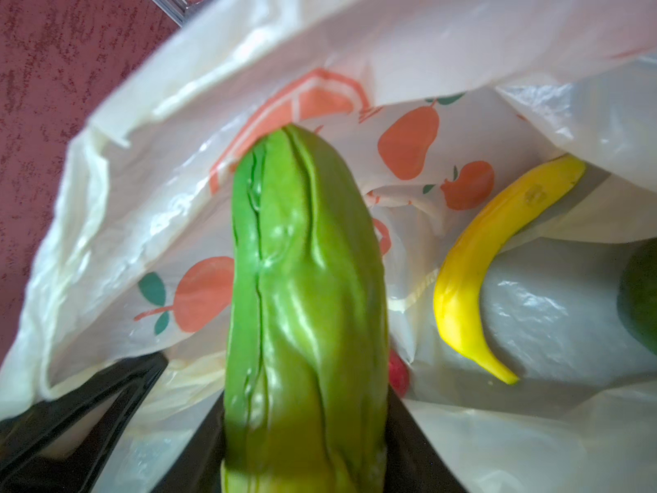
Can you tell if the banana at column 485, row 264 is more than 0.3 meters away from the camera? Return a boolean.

false

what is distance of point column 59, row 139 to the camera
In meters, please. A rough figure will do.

The distance between the lens and point column 59, row 139 is 0.46 meters.

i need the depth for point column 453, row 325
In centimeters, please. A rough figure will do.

Point column 453, row 325 appears at a camera distance of 21 centimeters.

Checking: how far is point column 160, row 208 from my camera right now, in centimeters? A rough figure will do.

The camera is separated from point column 160, row 208 by 7 centimeters.

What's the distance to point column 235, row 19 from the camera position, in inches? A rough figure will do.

The z-distance from the camera to point column 235, row 19 is 2 inches.

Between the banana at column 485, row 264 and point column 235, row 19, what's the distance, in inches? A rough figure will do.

The estimated distance from point column 235, row 19 to the banana at column 485, row 264 is 8 inches.

